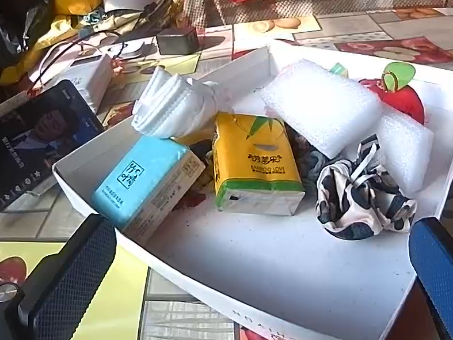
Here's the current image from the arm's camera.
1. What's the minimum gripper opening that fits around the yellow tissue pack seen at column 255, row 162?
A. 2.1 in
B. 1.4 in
A
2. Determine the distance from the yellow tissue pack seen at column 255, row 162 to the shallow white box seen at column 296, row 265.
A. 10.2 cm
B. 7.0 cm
B
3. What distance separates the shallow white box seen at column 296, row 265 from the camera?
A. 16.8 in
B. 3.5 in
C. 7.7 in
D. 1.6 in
C
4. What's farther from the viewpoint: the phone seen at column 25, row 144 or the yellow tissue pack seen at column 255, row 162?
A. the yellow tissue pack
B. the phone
B
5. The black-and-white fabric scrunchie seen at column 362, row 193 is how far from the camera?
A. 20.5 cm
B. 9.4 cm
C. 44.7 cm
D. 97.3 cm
A
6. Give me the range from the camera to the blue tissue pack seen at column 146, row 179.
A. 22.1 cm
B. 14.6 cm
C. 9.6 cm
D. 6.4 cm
A
